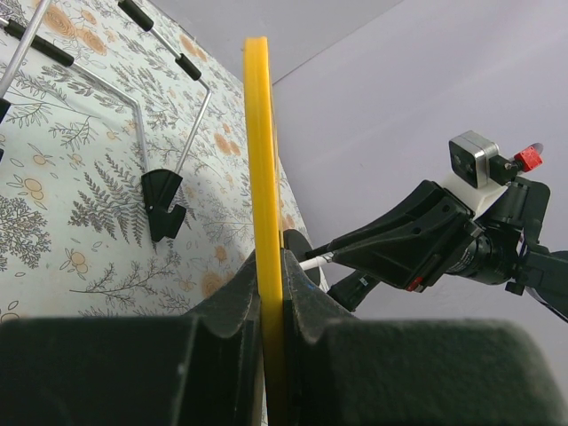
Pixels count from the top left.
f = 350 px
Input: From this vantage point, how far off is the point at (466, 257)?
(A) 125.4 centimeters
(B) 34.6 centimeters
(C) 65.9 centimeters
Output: B
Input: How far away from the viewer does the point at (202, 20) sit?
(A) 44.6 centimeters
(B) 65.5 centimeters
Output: B
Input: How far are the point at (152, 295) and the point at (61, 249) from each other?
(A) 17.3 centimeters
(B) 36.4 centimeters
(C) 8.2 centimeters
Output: C
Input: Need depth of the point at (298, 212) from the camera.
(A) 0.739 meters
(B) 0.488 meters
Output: A
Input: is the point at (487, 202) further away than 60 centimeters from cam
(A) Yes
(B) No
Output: B
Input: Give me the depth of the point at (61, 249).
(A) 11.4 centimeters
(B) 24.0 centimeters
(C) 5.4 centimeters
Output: B
